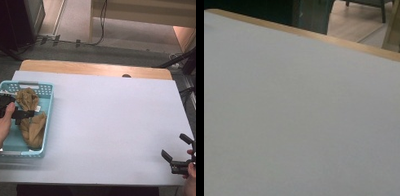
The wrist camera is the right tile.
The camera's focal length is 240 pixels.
1. Please report the distance between the lens and the spot at (277, 55).
45.5 cm.
2. What's the camera's distance to the spot at (215, 183)?
20.4 cm.
3. In this picture, how far from the camera is the spot at (324, 15)?
218.2 cm.
4. Give the depth of the spot at (334, 28) relative to the camera.
294.7 cm.
5. Estimate depth: the spot at (346, 141).
26.9 cm.
6. Find the depth of the spot at (253, 57).
44.0 cm.
7. Depth reading at the spot at (344, 138)?
27.2 cm.
8. Could you work out the distance between the spot at (346, 141) and the spot at (215, 183)?
14.3 cm.
